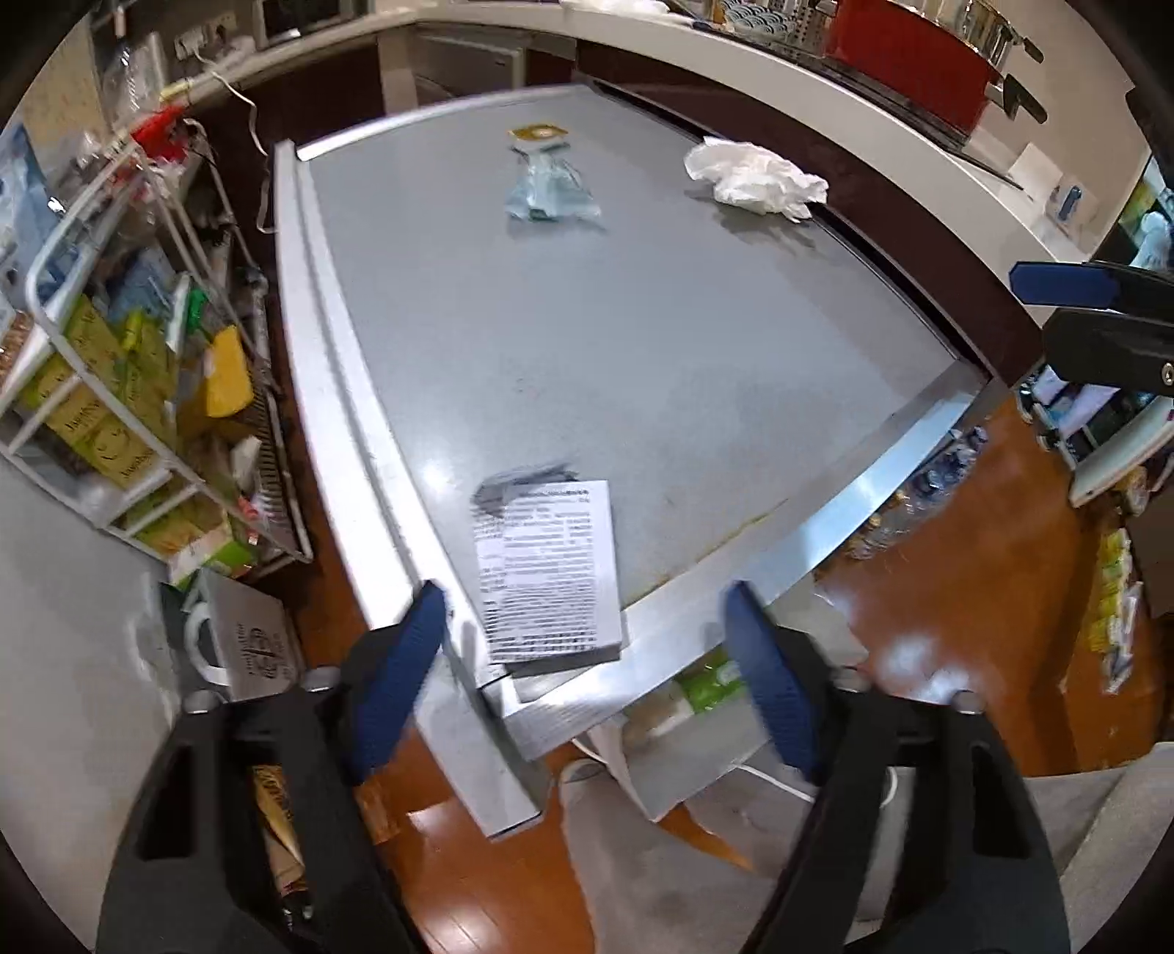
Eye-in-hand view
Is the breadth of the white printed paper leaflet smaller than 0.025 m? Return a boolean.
false

